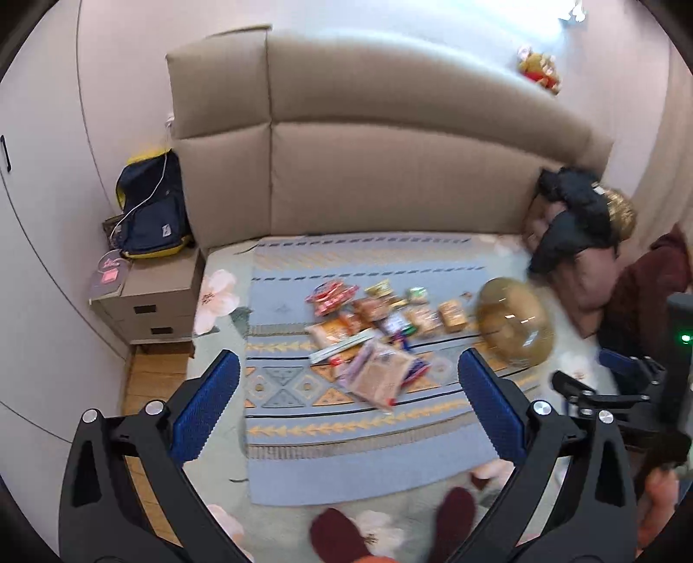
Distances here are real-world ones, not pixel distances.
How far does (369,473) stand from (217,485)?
0.284m

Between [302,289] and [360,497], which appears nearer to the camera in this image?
[360,497]

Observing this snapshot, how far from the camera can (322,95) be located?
0.557 m

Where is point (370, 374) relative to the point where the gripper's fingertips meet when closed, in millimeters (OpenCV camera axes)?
(49, 153, 367)

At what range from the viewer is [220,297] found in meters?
0.615

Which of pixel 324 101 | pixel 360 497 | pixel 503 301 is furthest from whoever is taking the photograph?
pixel 503 301

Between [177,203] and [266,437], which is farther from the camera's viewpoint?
[177,203]

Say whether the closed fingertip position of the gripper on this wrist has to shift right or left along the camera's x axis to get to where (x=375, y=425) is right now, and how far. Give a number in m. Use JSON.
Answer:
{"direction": "right", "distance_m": 0.057}

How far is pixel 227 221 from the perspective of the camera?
697 mm

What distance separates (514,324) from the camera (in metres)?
0.605

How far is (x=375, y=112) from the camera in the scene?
0.612 metres

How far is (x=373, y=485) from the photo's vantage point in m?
0.376

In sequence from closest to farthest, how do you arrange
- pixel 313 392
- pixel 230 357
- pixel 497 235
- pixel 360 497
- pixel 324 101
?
pixel 230 357
pixel 360 497
pixel 313 392
pixel 324 101
pixel 497 235

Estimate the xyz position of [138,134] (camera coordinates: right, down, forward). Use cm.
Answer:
(-74.8, -52.0, 63.4)

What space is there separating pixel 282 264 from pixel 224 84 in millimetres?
510

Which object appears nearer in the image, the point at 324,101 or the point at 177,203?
the point at 324,101

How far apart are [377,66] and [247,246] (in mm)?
619

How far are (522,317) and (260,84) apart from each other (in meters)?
0.928

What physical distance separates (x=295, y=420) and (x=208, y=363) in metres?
0.224

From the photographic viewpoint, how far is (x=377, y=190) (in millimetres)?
725

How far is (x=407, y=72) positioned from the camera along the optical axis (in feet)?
1.753

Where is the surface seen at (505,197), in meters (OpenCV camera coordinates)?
(0.571, -0.291, 0.802)

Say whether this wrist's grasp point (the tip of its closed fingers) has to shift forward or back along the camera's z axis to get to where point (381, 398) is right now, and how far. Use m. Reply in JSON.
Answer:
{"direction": "forward", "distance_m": 0.351}

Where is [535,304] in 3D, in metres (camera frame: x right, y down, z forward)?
(0.540, 0.074, 0.618)

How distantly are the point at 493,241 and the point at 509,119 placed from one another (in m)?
0.454

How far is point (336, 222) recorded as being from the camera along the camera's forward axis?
0.764 meters

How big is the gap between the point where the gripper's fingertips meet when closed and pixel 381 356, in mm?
399
